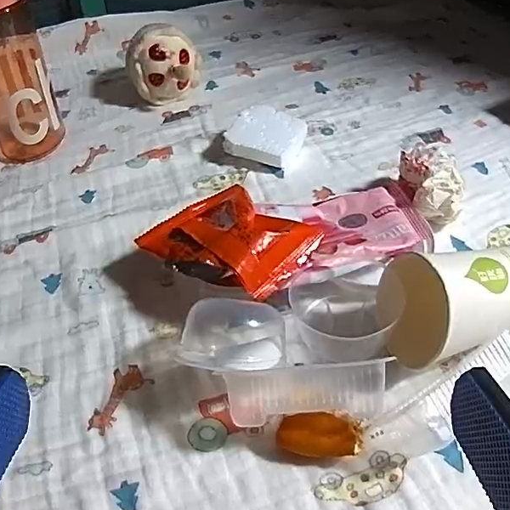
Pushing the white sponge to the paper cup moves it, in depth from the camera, closer
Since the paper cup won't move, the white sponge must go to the right in the image to meet it.
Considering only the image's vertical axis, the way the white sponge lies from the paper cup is up.
